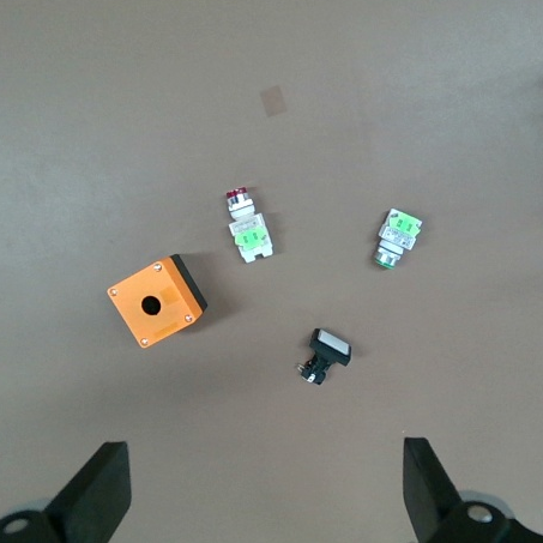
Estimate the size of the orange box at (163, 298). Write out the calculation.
Actual size ≈ 8.6 cm
Edge pixels: (125, 320), (193, 282)
Size in the image = √((193 − 125)² + (320 − 282)²) = 78 px
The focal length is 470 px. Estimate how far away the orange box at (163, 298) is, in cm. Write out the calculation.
Depth = focal length × actual size / size in the image = 470 × 8.6 / 78 = 51.8 cm
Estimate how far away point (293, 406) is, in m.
0.589
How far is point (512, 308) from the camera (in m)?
0.556
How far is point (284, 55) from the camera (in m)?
0.512
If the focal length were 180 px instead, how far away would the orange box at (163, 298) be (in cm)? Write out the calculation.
Depth = focal length × actual size / size in the image = 180 × 8.6 / 78 = 19.8 cm
